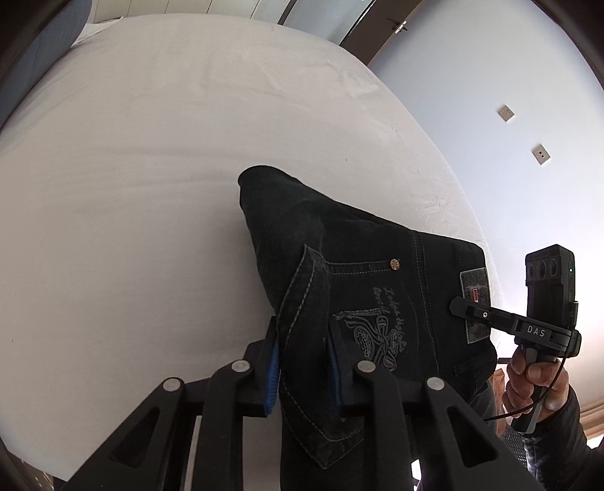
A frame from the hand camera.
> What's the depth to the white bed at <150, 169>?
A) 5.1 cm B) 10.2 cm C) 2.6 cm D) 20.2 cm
D
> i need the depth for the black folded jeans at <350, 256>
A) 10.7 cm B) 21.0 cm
B
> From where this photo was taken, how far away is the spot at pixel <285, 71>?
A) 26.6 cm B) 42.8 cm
B
